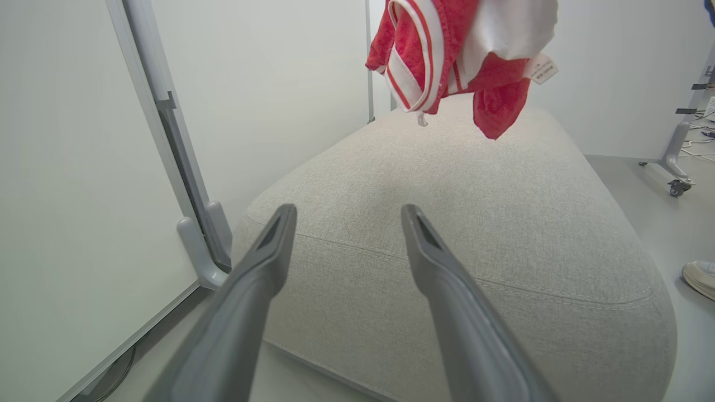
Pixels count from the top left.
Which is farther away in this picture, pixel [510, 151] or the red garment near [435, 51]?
Pixel [510, 151].

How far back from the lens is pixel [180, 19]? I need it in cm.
54 cm.

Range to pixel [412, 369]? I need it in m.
0.32 m.

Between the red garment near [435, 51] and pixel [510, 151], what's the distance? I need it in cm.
34 cm.

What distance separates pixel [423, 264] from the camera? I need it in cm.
8 cm.

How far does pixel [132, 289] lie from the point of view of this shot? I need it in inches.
20 in.

